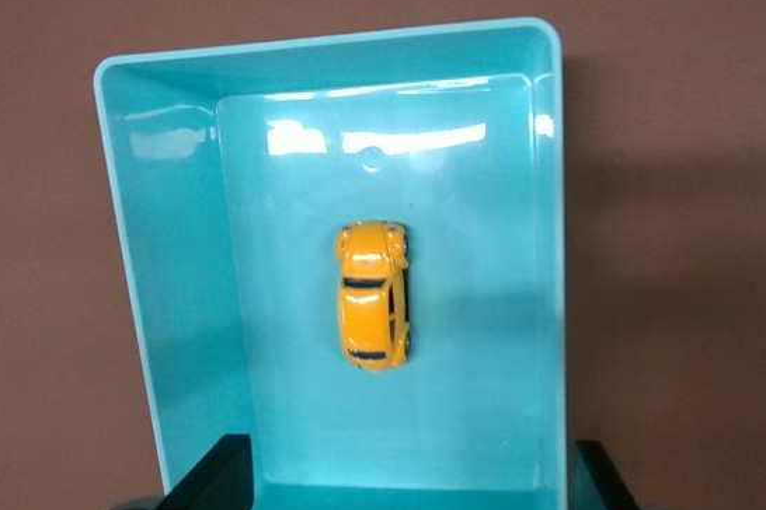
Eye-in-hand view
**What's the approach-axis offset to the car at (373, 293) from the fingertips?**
It's 192 mm.

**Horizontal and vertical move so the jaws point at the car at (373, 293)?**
Move the gripper 38 mm to the left and 27 mm up.

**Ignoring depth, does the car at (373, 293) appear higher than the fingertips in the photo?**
Yes.

